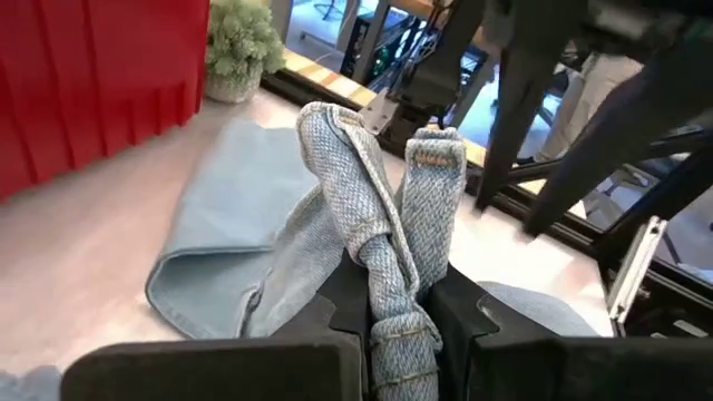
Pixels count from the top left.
What's farther from the viewpoint: the light blue garment @ (392,292) or the point at (616,127)?
point at (616,127)

the point at (143,145) or the point at (9,129) nearer to camera
point at (9,129)

The point at (163,324) — depth in centimeters? Leave out the unit.
28.7

Can you measure the light blue garment @ (392,292) to the point at (103,78) in centimeters? Leave out the unit.
34.7

Is the point at (464,269) more than 20 cm from where the picture was taken?
yes

Looking at this photo, would you say the point at (635,206) is nearer to the camera than the point at (103,78)?
no

How far is the point at (143,145) to the point at (163,324) in centimeters? Leave out the unit.
21.9

